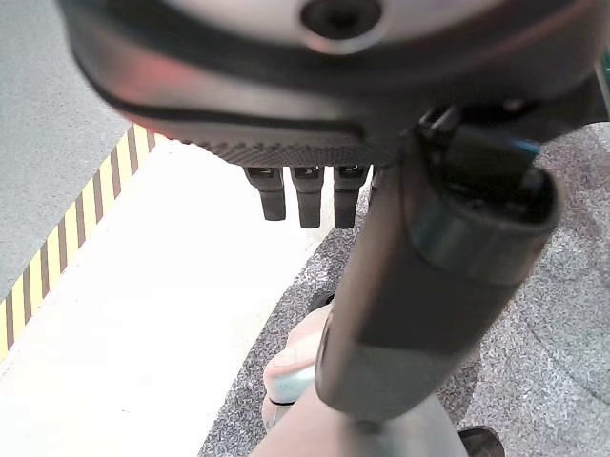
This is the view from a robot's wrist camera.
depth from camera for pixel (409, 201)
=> About 2.5in
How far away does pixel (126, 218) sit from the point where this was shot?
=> About 22.9in
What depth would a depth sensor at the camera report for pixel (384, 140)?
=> About 2.4in
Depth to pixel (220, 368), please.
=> About 20.4in
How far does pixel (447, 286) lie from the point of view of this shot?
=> About 2.6in
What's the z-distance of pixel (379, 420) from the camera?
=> About 5.0in
